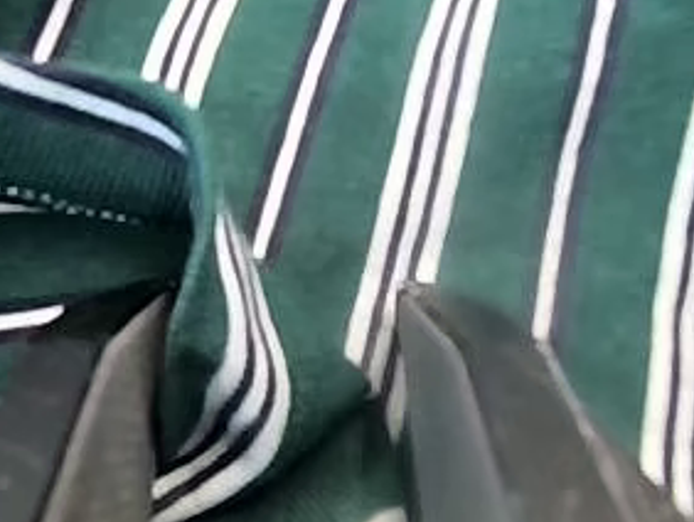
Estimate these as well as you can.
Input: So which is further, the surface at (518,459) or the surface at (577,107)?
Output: surface at (577,107)
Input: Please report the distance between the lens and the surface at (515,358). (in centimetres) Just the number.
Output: 7.9
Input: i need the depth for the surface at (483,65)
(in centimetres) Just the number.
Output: 11.8
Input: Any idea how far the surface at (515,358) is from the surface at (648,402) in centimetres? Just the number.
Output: 2.7
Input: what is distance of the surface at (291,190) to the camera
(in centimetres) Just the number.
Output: 10.8
